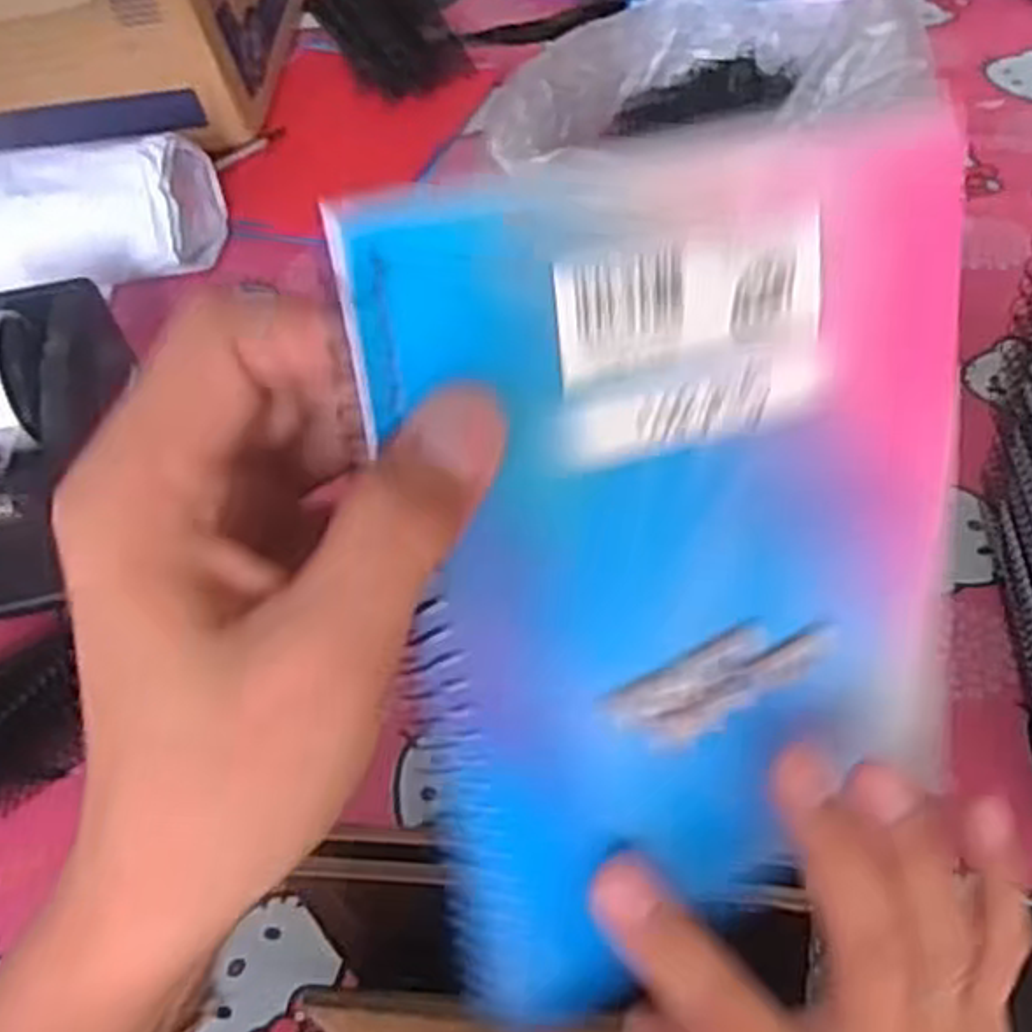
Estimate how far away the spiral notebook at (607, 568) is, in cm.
26.9
